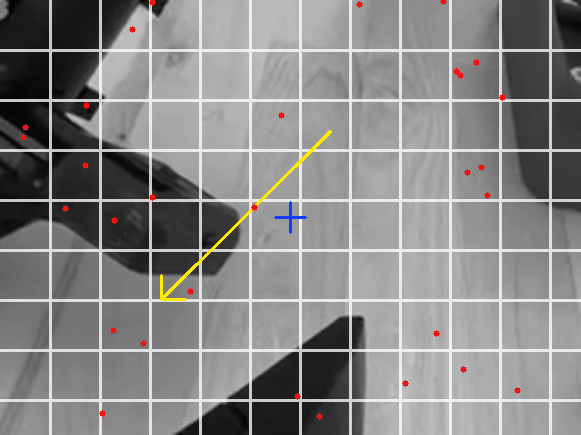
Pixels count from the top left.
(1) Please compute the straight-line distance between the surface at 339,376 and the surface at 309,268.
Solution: 181 mm
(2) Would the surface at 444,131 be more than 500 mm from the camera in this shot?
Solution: no
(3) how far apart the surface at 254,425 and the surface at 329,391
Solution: 11 mm
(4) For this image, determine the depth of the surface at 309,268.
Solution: 263 mm
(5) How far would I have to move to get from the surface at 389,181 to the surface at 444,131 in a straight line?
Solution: 46 mm
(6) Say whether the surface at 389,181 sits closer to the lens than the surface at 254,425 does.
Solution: no
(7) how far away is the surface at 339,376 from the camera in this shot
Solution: 83 mm
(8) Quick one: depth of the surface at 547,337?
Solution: 251 mm
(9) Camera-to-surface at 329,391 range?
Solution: 78 mm
